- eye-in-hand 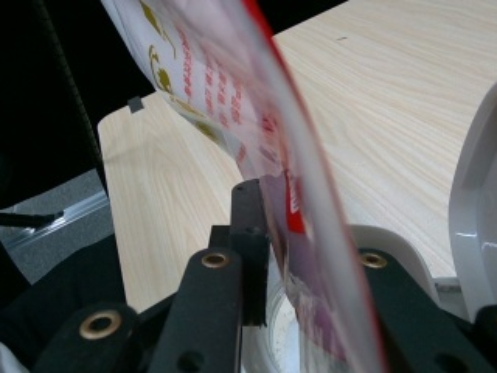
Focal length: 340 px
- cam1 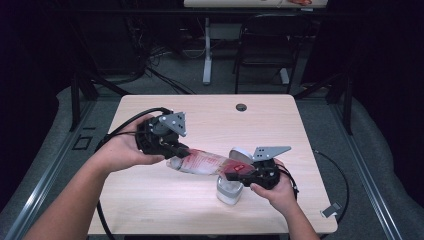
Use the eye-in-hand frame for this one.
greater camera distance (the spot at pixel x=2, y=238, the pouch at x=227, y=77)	the spot at pixel x=2, y=238
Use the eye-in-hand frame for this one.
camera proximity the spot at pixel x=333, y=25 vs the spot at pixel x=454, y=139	the spot at pixel x=454, y=139
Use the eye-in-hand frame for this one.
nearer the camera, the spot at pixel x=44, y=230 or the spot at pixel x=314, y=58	the spot at pixel x=314, y=58
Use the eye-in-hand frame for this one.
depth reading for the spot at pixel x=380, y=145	32.3 cm
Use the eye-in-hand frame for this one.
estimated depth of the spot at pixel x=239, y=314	6.0 cm
